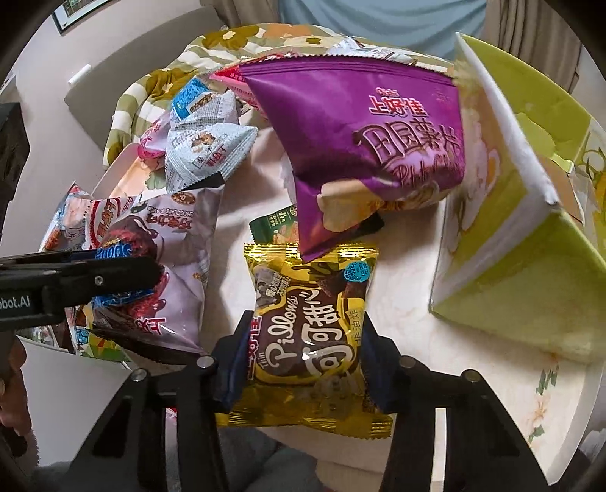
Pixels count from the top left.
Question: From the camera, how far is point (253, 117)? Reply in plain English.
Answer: That's 0.254 m.

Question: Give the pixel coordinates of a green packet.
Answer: (277, 227)

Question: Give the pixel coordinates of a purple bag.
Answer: (371, 144)

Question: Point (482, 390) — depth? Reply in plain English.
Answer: Depth: 0.051 m.

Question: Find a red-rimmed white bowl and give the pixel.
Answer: I don't see a red-rimmed white bowl.

